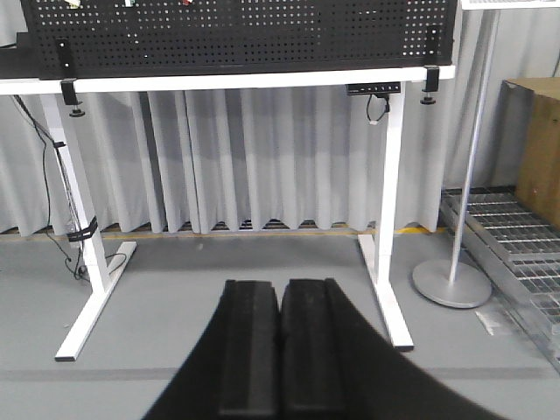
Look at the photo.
The spot at <512, 98> sits 2.0 m from the camera.
In camera coordinates, the spot at <483, 85> has a depth of 1.4 m.
The real-world distance between the spot at <512, 98> and the spot at <453, 142> is approximately 0.3 m.
From the lens, the spot at <52, 231> is about 2.1 m away.
The distance from the camera to the spot at <196, 136> is 1.8 m.
